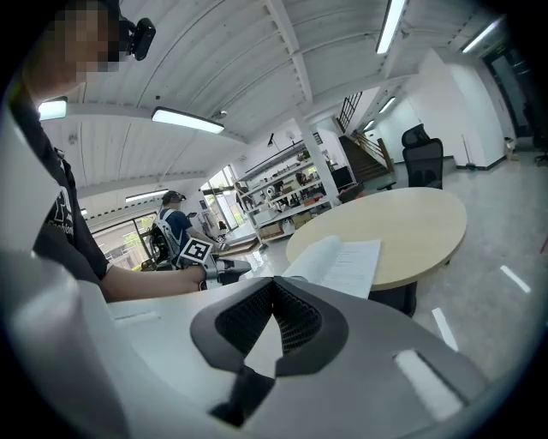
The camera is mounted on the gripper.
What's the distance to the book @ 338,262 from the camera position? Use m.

~0.41 m

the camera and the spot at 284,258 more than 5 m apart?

No

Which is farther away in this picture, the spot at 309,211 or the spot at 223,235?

The spot at 223,235

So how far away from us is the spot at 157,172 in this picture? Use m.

~2.51 m

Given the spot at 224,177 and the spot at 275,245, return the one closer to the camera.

The spot at 275,245

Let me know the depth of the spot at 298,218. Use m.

~2.81 m

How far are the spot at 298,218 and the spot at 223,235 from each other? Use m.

~4.07 m

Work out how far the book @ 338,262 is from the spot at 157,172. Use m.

~4.02 m

